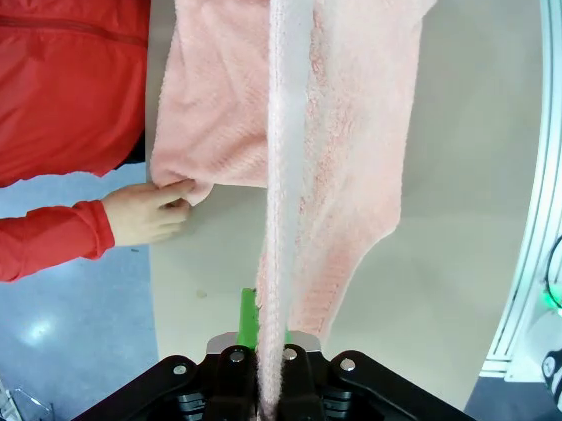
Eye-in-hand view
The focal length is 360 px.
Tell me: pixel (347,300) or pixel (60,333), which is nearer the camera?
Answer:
It looks like pixel (347,300) is nearer.
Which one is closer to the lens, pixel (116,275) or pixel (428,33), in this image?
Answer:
That would be pixel (428,33).
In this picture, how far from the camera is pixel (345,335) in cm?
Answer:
Estimated at 55.5 cm.
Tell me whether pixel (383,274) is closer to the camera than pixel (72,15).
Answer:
nope
